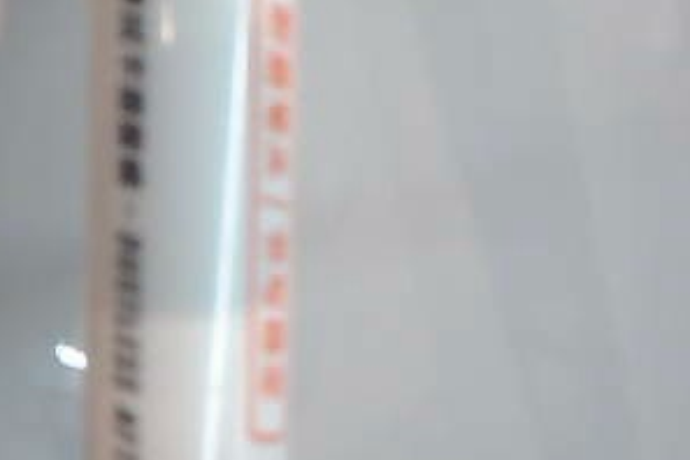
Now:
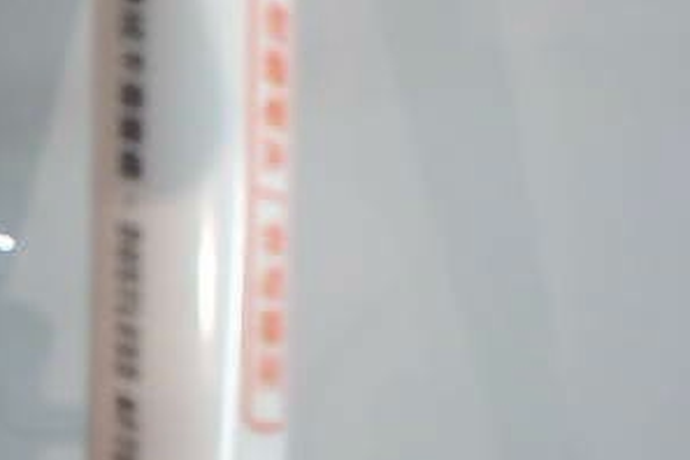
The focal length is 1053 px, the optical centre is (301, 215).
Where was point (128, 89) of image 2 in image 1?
moved
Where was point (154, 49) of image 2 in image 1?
moved
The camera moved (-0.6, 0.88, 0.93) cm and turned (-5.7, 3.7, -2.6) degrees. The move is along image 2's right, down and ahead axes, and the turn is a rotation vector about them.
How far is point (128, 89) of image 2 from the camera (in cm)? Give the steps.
In image 1: it moved, so can't triangulate
Estimated depth ≈ 8.0 cm
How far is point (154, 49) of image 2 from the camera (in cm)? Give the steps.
In image 1: it moved, so can't triangulate
Estimated depth ≈ 8.0 cm
